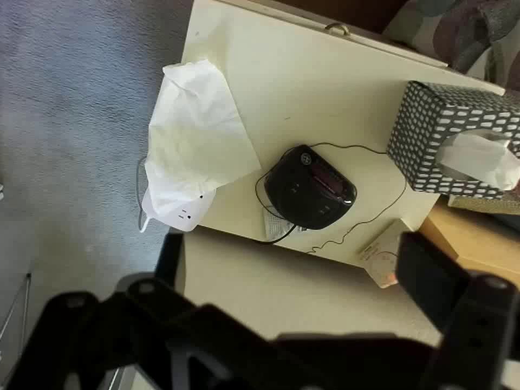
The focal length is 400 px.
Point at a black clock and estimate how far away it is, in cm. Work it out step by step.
Location: (309, 187)
Opposite edges: (275, 164), (338, 219)
Span in the image = √((338 − 275)² + (219 − 164)²) = 84 px
Actual span ≈ 12.7 cm
Depth = focal length × actual span ÷ span in the image = 400 × 12.7 ÷ 84 = 60.5 cm
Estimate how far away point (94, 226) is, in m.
1.563
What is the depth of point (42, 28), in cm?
123.7
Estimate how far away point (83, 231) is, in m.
1.580
